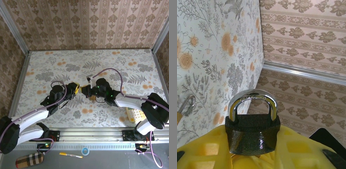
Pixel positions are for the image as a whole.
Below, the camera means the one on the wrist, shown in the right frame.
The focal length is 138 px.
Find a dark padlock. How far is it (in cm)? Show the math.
Pixel: (252, 135)
Edge pixels: (252, 89), (252, 155)
Size in pixels = 155 - 89 = 66 px
Physical size ≈ 4.2 cm
Depth = focal length * physical size / size in pixels = 138 * 4.2 / 66 = 8.8 cm
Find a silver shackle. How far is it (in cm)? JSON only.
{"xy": [253, 97], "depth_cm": 7.9}
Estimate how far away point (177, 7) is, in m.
0.19
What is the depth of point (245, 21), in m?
0.44
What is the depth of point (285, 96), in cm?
82.8
